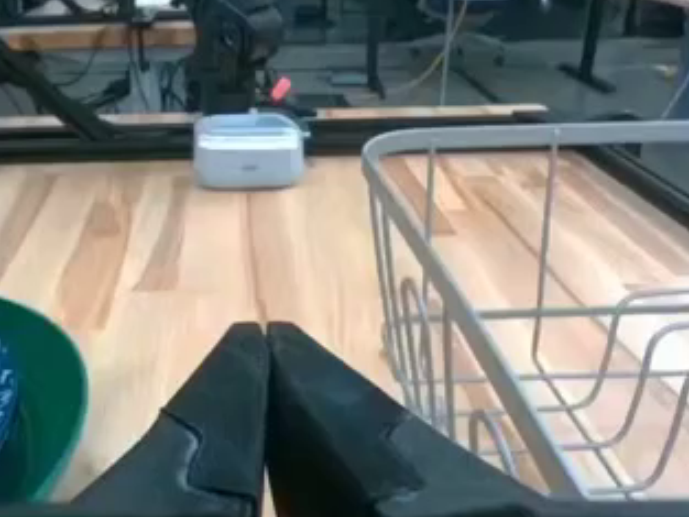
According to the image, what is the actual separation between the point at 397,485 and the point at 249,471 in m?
0.013

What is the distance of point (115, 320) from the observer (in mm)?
453

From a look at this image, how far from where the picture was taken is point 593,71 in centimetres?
502.3

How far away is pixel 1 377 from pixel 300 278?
244mm

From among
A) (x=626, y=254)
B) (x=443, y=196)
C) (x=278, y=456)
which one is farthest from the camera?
(x=443, y=196)

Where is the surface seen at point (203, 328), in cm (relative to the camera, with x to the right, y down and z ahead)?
(-9.0, 4.5, 45.3)

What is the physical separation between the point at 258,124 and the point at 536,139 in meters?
0.374

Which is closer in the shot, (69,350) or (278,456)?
(278,456)

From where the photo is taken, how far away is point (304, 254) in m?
0.557

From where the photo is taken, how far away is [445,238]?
0.596 meters

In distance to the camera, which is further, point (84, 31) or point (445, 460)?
point (84, 31)

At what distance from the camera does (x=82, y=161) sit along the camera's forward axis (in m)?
0.730

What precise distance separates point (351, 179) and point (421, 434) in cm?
64.2

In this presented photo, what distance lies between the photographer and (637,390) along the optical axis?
0.393 m

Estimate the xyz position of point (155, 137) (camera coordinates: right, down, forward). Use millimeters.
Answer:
(-202, -129, 743)

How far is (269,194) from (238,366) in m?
0.584

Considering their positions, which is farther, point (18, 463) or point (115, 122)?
point (115, 122)

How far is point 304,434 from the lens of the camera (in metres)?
0.079

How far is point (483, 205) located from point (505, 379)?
497 millimetres

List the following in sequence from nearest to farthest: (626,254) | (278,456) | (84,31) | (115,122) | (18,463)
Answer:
1. (278,456)
2. (18,463)
3. (626,254)
4. (115,122)
5. (84,31)

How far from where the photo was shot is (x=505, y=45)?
5.095 m

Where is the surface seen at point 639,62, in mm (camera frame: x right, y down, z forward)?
(1973, -1339, 5225)

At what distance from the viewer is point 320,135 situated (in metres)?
0.786
